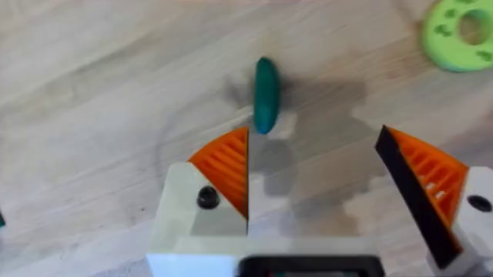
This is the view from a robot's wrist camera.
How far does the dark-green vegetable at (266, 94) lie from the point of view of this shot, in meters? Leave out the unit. 0.320
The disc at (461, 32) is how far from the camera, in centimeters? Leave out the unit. 33.0
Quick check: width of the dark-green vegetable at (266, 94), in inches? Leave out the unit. 1.2
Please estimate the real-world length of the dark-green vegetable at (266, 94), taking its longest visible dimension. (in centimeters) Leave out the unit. 8.8
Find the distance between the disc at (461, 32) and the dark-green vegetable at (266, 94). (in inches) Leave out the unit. 9.5
